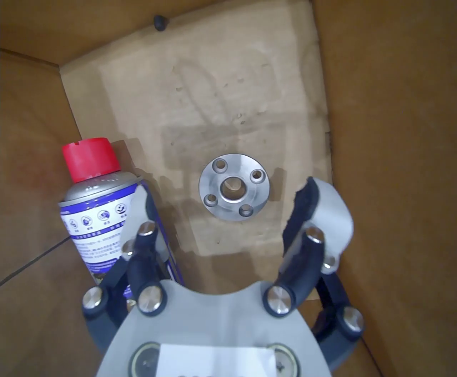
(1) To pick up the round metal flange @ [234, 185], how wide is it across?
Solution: Approximately 61 millimeters.
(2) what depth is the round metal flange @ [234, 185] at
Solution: Approximately 152 millimeters.
